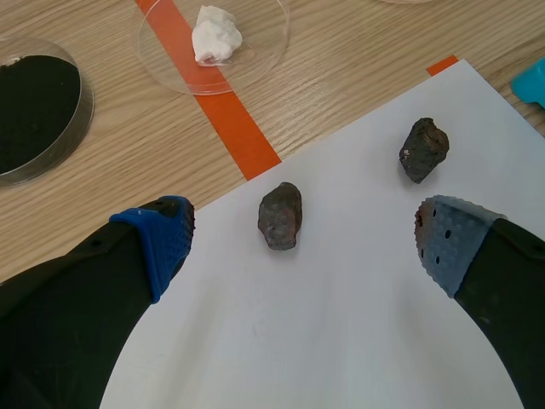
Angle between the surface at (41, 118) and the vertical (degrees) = 80
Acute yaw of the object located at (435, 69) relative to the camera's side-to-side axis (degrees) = 29
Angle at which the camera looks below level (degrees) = 70
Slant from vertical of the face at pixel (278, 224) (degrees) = 44
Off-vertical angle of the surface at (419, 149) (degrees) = 31
